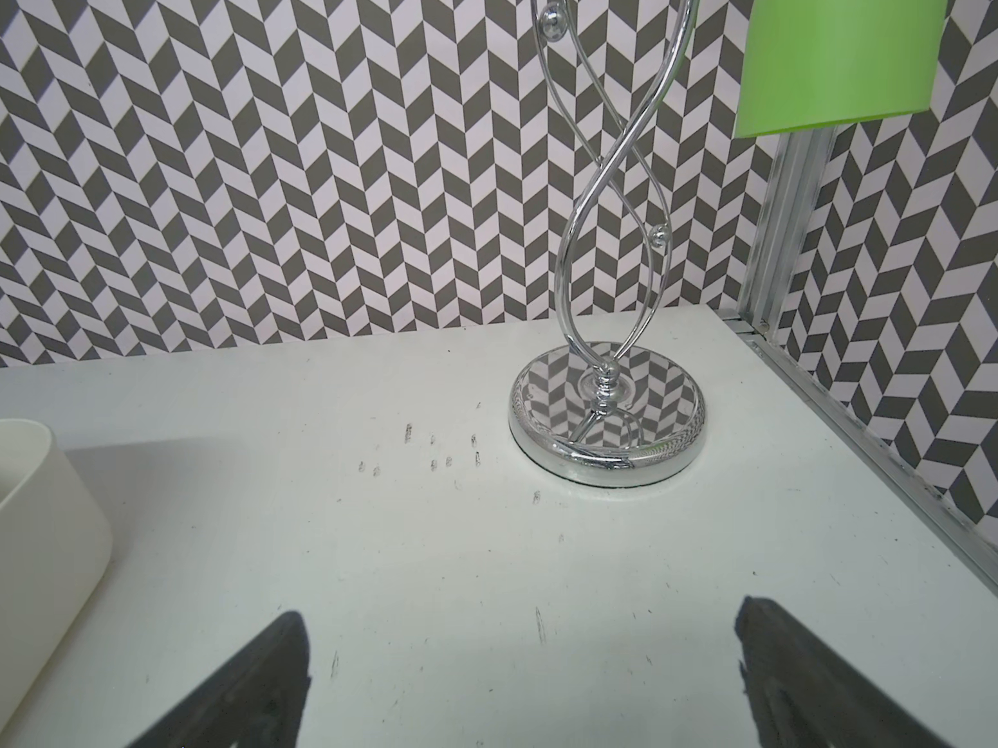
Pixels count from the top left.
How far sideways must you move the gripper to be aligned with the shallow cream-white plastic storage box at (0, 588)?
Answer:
7.9 in left
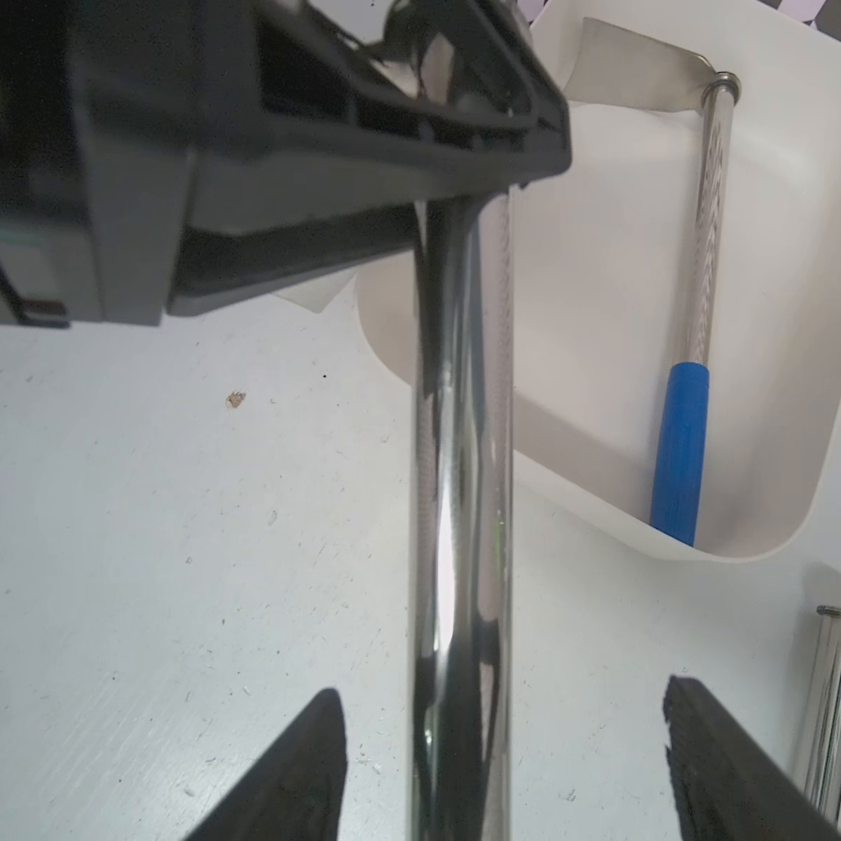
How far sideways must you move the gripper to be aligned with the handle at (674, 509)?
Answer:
5.1 in right
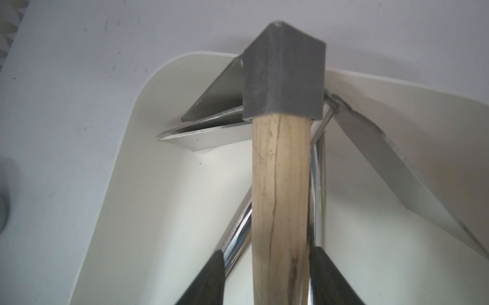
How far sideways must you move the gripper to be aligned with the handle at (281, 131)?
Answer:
0.5 in right
